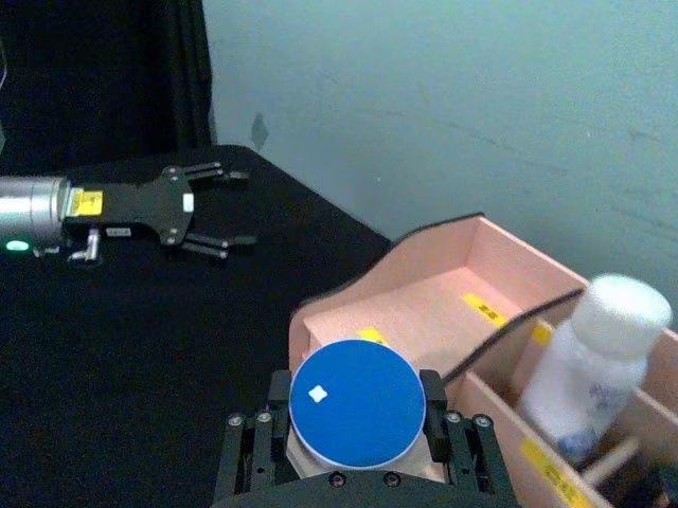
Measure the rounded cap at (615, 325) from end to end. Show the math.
True size ≈ 4.0 cm
Edge pixels: (599, 351), (643, 283)
Apparent size = √((643 - 599)² + (351 - 283)²) = 81 px
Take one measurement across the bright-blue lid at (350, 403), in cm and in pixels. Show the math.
True size ≈ 4.6 cm
Edge pixels: (290, 403), (424, 403)
Apparent size = 424 - 290 = 134 px
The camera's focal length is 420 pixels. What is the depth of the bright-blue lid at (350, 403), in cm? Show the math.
Depth = focal length × true size / apparent size = 420 × 4.6 / 134 = 14.4 cm
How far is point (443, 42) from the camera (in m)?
0.428
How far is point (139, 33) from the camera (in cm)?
80.6
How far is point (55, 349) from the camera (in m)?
0.389
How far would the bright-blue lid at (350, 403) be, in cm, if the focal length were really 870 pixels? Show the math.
Depth = focal length × true size / apparent size = 870 × 4.6 / 134 = 29.9 cm
